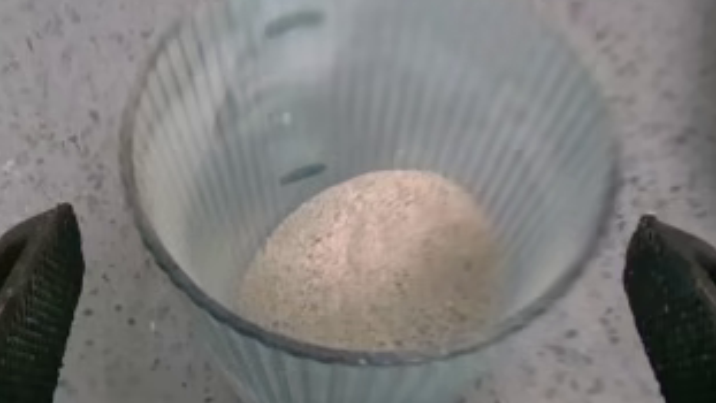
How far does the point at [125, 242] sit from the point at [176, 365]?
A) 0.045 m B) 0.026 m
A
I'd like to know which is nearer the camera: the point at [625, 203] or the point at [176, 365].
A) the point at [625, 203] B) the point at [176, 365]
B
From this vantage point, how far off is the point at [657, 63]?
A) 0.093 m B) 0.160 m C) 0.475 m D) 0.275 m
D
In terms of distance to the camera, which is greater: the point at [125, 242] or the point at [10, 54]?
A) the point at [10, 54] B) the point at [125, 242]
A
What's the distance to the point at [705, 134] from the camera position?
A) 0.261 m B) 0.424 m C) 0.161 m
A
